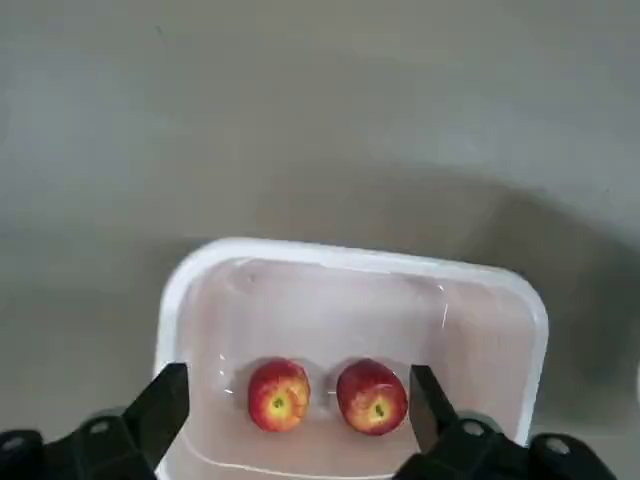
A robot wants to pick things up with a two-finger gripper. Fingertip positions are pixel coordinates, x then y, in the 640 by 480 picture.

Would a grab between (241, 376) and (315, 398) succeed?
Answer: Yes

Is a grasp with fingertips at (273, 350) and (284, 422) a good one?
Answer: No

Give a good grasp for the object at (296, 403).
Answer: [[238, 386], [318, 389]]

